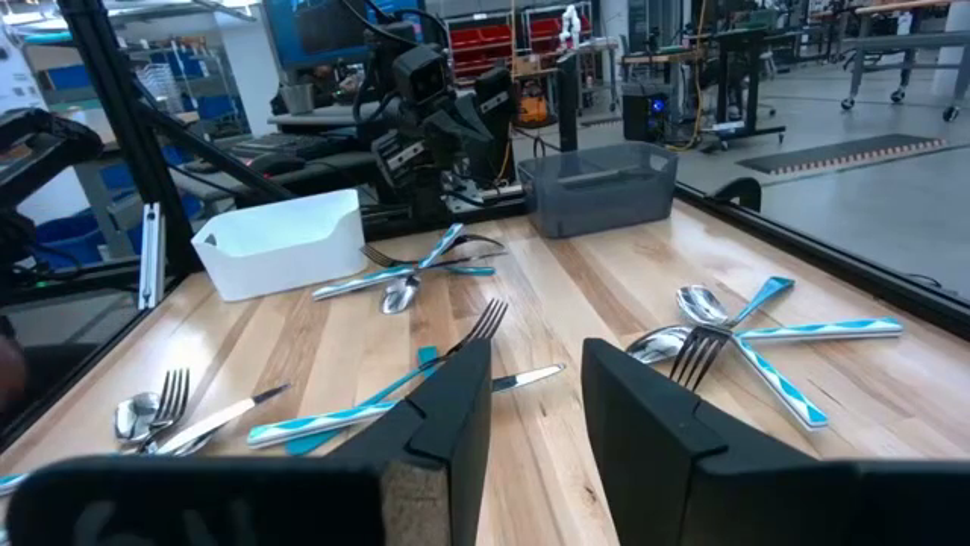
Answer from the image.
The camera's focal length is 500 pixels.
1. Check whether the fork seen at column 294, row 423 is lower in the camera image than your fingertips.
Yes.
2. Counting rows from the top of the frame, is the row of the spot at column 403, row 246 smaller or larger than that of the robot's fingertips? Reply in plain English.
The row number is smaller for the spot at column 403, row 246.
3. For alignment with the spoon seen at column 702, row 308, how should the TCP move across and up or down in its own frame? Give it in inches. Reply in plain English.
Aligning the claw with the spoon seen at column 702, row 308 in the gripper's frame takes 6.4 inches to the right and 4.6 inches down.
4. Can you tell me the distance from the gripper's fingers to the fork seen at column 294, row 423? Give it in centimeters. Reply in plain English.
Right now, the fork seen at column 294, row 423 is 28.0 centimeters from the gripper tips.
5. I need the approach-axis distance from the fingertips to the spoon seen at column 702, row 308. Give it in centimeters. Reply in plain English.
Along the gripper's pointing direction, the spoon seen at column 702, row 308 lies ahead of the fingertips by 28.0 centimeters.
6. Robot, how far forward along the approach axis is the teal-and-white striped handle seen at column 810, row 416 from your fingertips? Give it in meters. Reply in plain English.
The forward distance from the fingertips along the gripper's axis to the teal-and-white striped handle seen at column 810, row 416 is 0.148 meters.
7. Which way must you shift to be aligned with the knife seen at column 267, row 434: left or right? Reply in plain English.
The knife seen at column 267, row 434 is positioned to the gripper's left.
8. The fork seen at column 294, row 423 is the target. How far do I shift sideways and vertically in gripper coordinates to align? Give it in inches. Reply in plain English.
In the gripper frame, pointing the fingers straight at the fork seen at column 294, row 423 calls for a shift of 5.8 inches to the left and 6.2 inches down.
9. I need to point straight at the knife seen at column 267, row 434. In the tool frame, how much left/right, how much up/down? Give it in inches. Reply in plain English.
In the gripper's own frame, pointing the fingers straight at the knife seen at column 267, row 434 calls for a shift of 6.4 inches to the left and 6.3 inches down.
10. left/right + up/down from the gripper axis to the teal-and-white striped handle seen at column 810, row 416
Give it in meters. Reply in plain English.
In the gripper's own frame, pointing the fingers straight at the teal-and-white striped handle seen at column 810, row 416 calls for a shift of 0.178 meters to the right and 0.127 meters down.
